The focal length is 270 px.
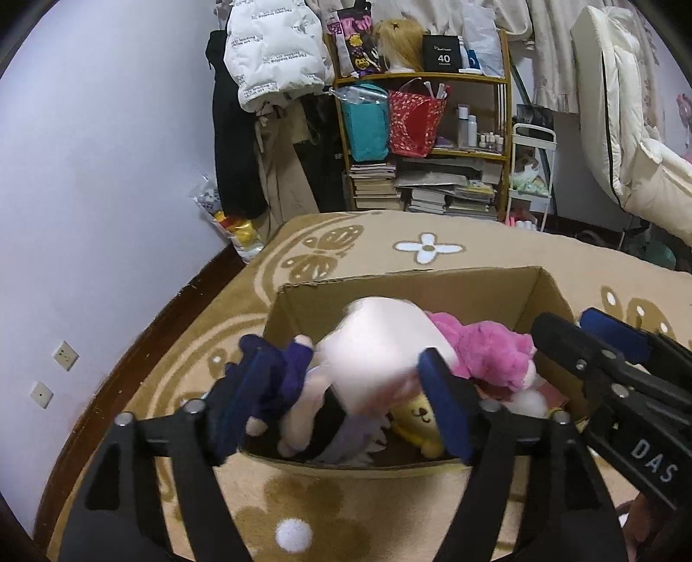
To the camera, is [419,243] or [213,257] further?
[213,257]

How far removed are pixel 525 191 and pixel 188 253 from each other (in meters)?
1.453

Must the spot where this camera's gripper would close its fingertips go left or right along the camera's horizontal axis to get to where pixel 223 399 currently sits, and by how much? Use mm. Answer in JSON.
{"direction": "left", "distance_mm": 36}

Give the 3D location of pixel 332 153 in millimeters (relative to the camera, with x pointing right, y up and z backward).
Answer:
(-46, 584, -1108)

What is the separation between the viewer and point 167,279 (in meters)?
0.976

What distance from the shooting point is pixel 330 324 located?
10.09 inches

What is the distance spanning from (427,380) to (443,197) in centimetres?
110.6

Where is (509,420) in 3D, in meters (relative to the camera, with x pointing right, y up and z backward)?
(0.051, -0.042, -0.062)

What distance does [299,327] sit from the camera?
10.21 inches

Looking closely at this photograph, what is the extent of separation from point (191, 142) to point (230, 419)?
1.226 meters

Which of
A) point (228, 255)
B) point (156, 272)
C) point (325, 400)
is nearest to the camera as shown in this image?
point (325, 400)

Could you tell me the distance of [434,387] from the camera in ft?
0.300

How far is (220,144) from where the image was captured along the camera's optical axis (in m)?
0.862

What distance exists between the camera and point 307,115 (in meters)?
0.994

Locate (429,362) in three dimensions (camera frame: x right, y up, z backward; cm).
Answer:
(3.5, -3.2, -10.1)

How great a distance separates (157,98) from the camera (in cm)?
68.0

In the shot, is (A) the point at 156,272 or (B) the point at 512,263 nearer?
(B) the point at 512,263

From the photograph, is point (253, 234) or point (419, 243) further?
point (253, 234)

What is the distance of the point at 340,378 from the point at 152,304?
3.705ft

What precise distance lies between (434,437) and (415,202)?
105.8 cm

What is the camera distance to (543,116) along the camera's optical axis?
63.5 centimetres

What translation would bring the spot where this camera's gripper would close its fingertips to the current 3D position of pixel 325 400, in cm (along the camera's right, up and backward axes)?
(-1.0, -3.4, -1.3)

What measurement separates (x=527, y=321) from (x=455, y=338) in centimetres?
10.1

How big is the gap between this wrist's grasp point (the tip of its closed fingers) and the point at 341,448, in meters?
0.063

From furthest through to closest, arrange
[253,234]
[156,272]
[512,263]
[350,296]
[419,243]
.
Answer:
[253,234] > [156,272] > [419,243] > [512,263] > [350,296]

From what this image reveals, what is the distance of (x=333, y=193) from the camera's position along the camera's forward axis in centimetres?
116.9

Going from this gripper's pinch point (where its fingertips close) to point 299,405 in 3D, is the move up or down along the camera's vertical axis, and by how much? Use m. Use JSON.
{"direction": "down", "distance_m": 0.036}
